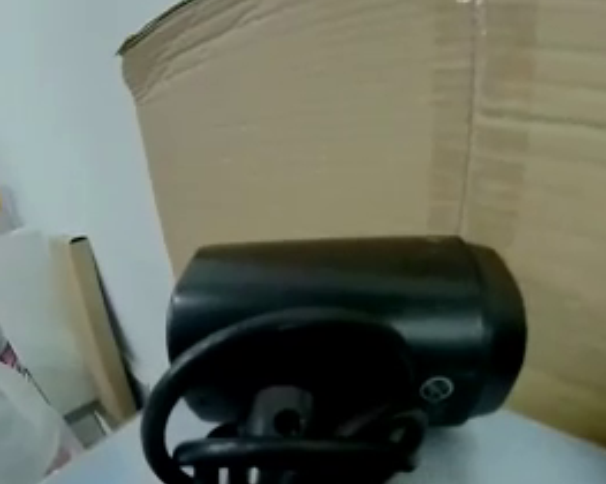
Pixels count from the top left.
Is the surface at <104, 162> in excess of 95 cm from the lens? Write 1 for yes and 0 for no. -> 0
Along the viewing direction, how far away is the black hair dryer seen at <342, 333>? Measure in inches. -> 3.7 in
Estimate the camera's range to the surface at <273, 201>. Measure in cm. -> 22.0 cm
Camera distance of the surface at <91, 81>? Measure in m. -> 0.371 m
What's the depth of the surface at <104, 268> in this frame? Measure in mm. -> 567 mm
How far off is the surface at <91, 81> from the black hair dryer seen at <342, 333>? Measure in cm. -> 43.8 cm
